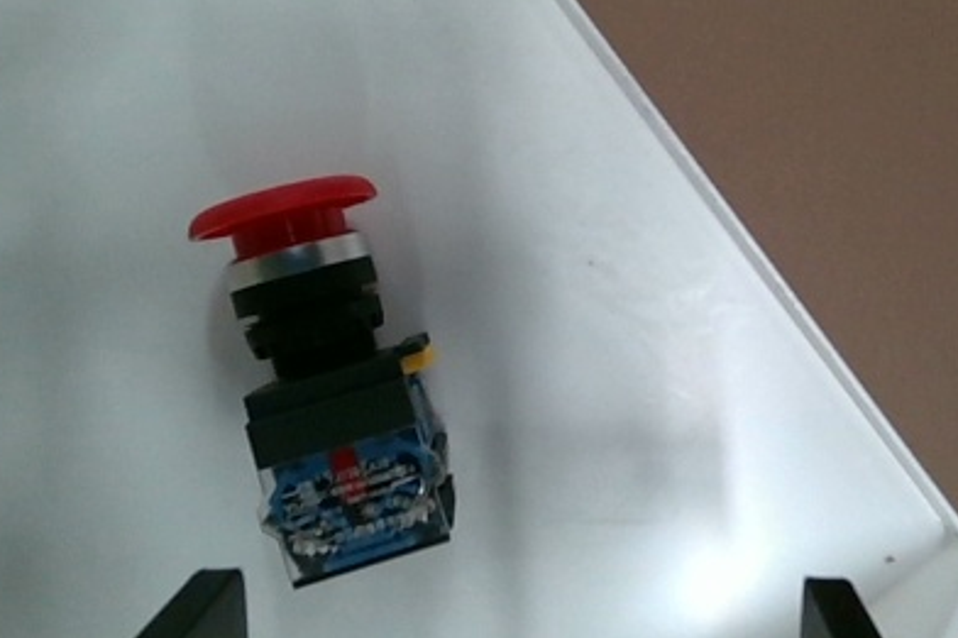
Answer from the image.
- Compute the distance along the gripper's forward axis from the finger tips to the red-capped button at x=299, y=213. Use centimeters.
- approx. 3.6 cm
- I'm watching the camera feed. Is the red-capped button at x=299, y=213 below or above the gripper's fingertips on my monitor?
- above
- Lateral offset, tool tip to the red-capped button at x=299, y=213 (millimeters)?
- 49 mm to the left
